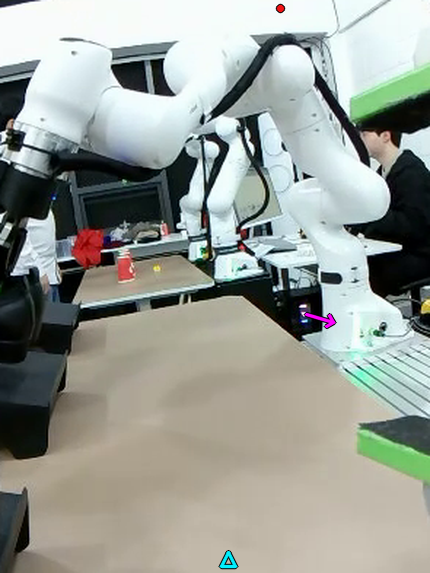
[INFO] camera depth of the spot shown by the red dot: 4.50 metres.
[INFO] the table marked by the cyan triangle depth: 0.37 metres.
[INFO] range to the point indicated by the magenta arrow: 1.17 metres.
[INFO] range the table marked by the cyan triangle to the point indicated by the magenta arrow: 0.85 metres.
